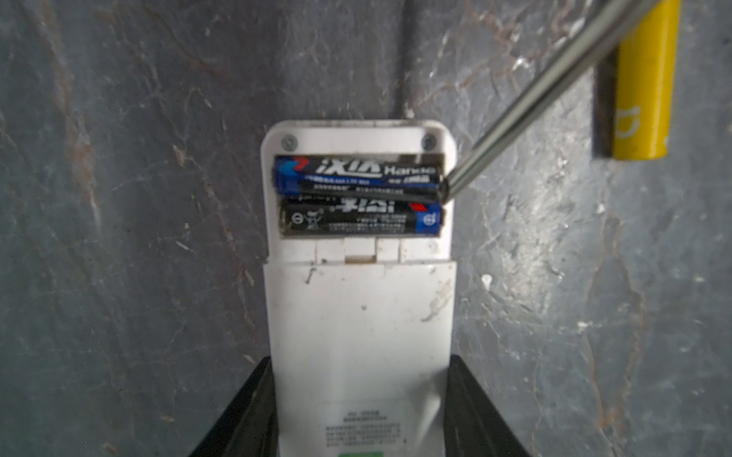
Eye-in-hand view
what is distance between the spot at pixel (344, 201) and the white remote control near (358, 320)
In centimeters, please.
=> Straight line: 3.3 centimeters.
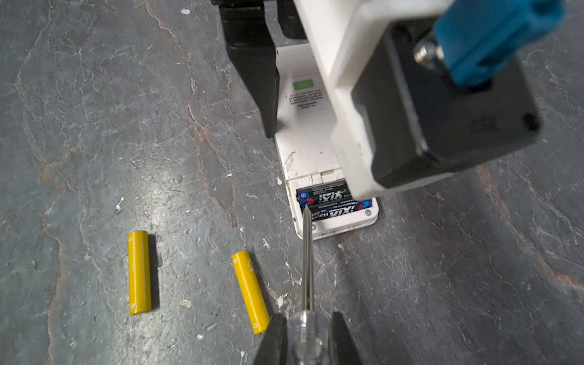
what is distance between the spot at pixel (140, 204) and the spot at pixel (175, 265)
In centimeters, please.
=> Straight line: 4.6 centimeters.
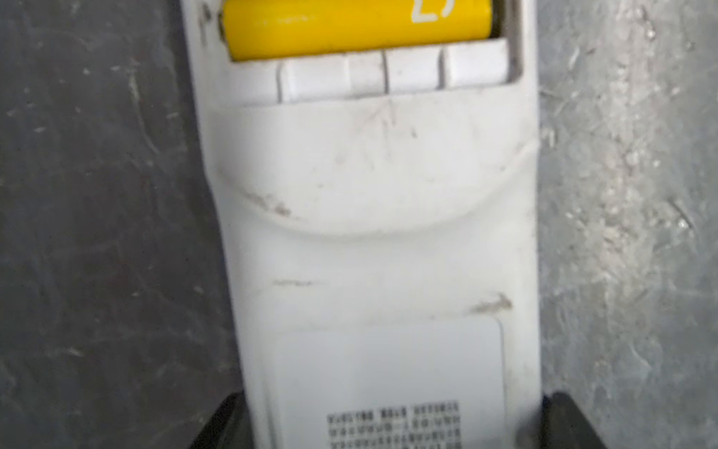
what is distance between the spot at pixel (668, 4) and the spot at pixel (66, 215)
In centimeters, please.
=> Straight line: 12.7 centimeters.
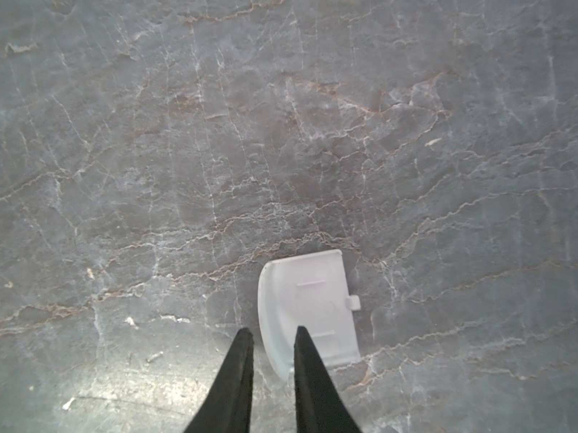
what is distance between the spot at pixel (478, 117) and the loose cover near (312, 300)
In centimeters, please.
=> Straight line: 12.3 centimeters.
